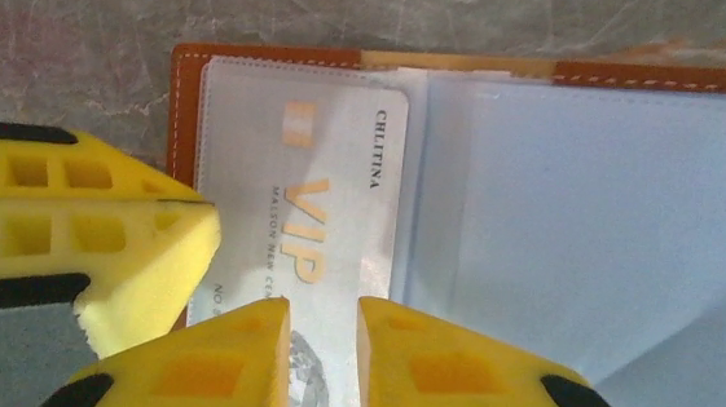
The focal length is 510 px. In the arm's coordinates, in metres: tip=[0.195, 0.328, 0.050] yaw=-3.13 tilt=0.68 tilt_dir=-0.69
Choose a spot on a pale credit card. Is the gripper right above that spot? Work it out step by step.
Pale credit card: pixel (302, 142)
Spot straight below the gripper: (387, 280)
Offset right in the image ≈ -0.023 m
Offset up in the image ≈ 0.031 m
Image right, in the arm's axes = (cos(yaw), sin(yaw)) = (cos(-3.13), sin(-3.13)) = (-1.000, -0.012)
Image up, in the arm's axes = (-sin(yaw), cos(yaw)) = (0.012, -1.000)
Move = offset right × image right + offset up × image up = -0.023 × (-1.000, -0.012) + 0.031 × (0.012, -1.000) = (0.023, -0.031) m
Goal = tip + move = (0.195, 0.328) + (0.023, -0.031) = (0.218, 0.297) m
Distance to move = √(0.023² + (-0.031)²) = 0.039 m
Lined up (within 0.02 m)? 0.039 ≥ 0.02, so no
